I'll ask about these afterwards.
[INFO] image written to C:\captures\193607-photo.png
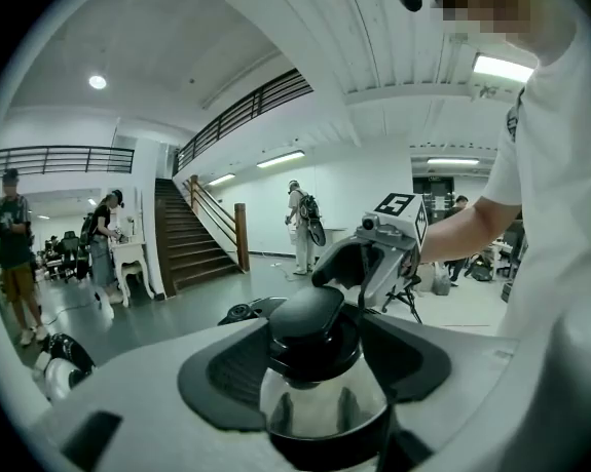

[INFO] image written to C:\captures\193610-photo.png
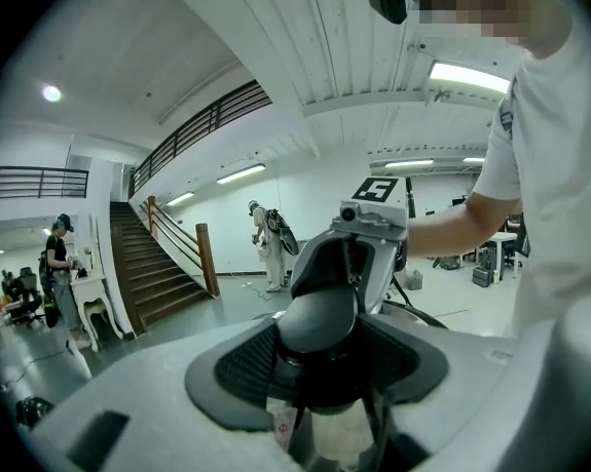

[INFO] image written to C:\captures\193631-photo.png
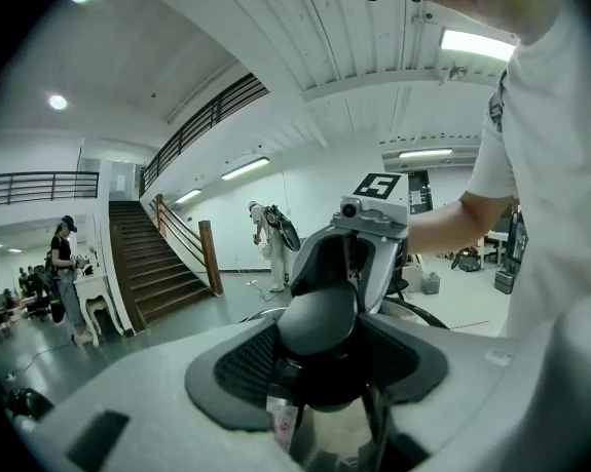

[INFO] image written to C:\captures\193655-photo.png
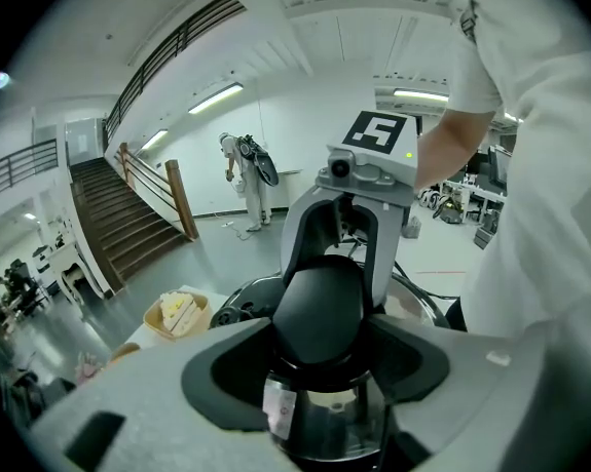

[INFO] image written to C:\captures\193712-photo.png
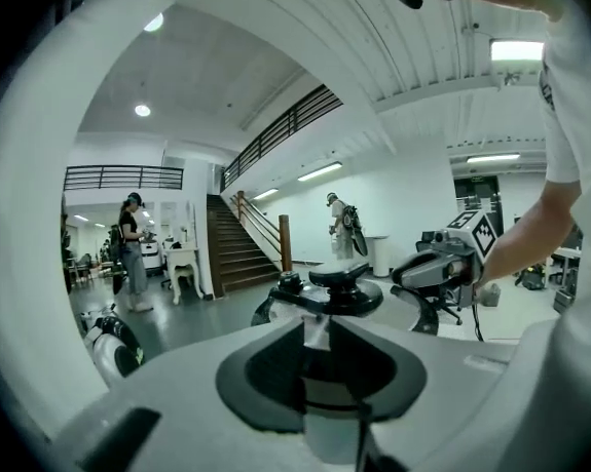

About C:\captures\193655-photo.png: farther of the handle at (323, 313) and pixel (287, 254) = pixel (287, 254)
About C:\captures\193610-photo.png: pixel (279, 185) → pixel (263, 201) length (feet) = 1.8
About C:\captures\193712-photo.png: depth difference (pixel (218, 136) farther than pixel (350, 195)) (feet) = 6.3
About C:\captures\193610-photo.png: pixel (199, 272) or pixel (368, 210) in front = pixel (368, 210)
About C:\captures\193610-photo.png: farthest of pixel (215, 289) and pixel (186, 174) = pixel (186, 174)
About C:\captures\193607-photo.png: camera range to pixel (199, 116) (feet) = 13.4
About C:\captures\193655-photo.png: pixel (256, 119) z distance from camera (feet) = 8.2
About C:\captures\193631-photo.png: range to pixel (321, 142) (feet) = 8.2
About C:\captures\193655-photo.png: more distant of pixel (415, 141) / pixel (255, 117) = pixel (255, 117)
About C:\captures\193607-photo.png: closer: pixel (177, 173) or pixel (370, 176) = pixel (370, 176)
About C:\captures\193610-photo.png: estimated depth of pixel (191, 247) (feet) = 9.1
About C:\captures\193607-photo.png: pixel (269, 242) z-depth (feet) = 13.8
